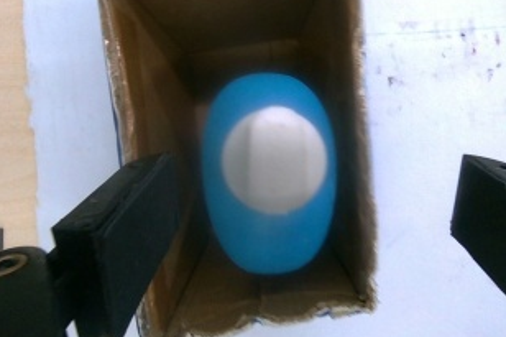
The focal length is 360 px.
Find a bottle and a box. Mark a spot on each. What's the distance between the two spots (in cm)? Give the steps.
Bottle: pixel (273, 222), depth: about 13.9 cm
Box: pixel (143, 115), depth: about 15.8 cm
Gap in the image plane: about 7.2 cm
Depth gap = 15.8 - 13.9 = 1.9 cm
Straight-line distance = sqrt(gap in the image plane^2 + depth gap^2) = sqrt(7.2^2 + 1.9^2) = 7.4 cm
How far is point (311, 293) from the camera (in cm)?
15.9
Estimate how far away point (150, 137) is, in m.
0.164
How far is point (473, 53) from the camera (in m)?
0.312
